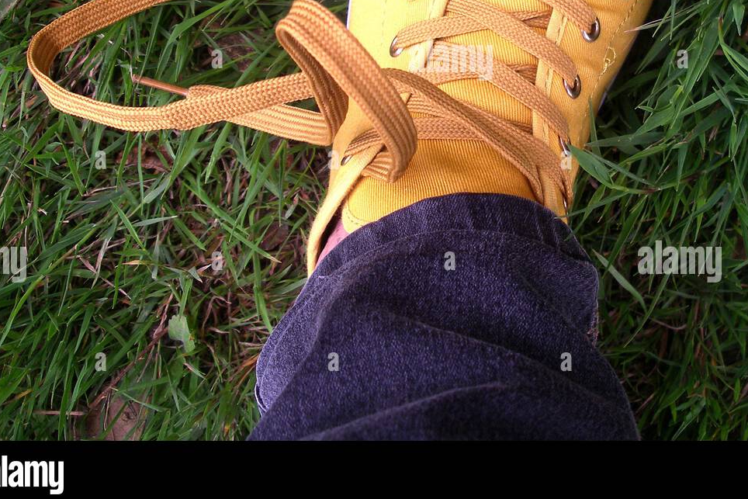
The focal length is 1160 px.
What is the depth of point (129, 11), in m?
0.432
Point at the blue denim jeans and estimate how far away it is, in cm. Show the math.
Location: (444, 334)
Edge pixels: (260, 358), (596, 315)
Size in pixels = sqrt((596 - 260)**2 + (358 - 315)**2) = 339 px
Actual size ~ 10.2 cm
Depth = focal length * actual size / size in pixels = 1160 * 10.2 / 339 = 34.9 cm
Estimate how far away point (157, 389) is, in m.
0.461
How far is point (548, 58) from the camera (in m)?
0.421
